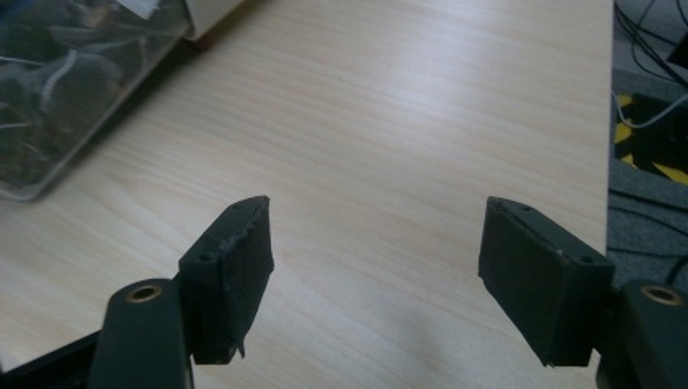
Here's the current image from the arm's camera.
Which is at a greater distance from the camera, the spot at pixel column 557, row 352 or the spot at pixel column 38, row 156? Answer: the spot at pixel column 38, row 156
Give me the direct distance from the spot at pixel column 557, row 352 to the spot at pixel column 38, row 156. Round it. Answer: ~8 in
Answer this for the image: the spot at pixel column 38, row 130 closer to the camera than the spot at pixel column 435, row 104? Write 1 for yes and 0 for no. Answer: 1
how far the spot at pixel column 106, row 54 from the spot at pixel column 38, row 130
Round it. Answer: ~2 in
How far is the spot at pixel column 33, row 208 from where the picture was taken? Round it. Answer: ~6 in
What's the z-distance of the spot at pixel column 338, row 166 from the camera? Round it. Answer: ~7 in
More than 10 in between the camera and the spot at pixel column 106, row 54? Write 1 for yes and 0 for no. Answer: 0
